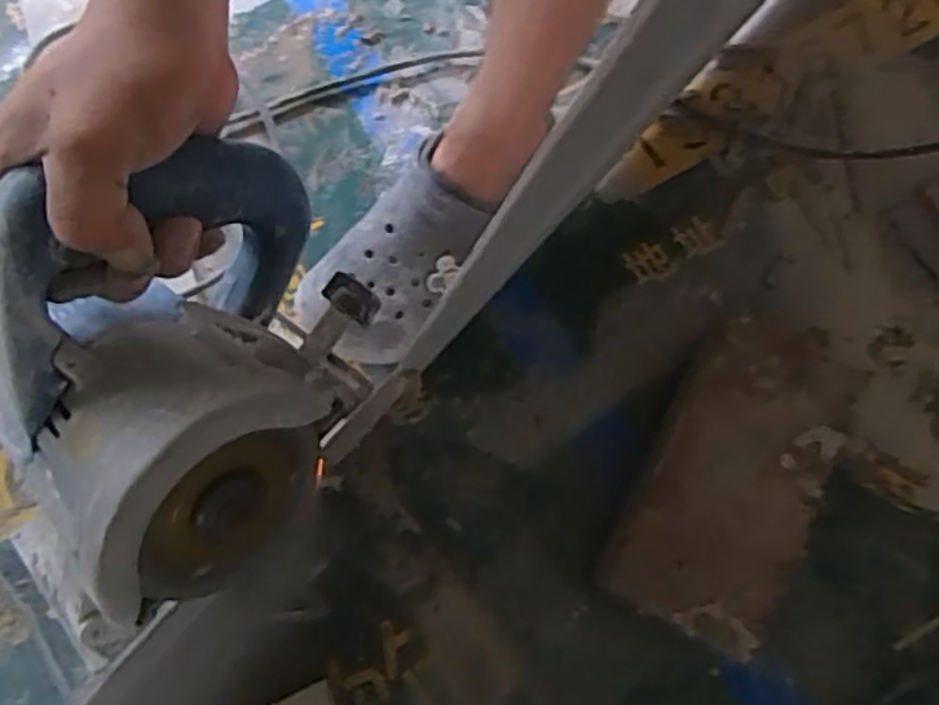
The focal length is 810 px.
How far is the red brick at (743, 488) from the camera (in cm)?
57.7
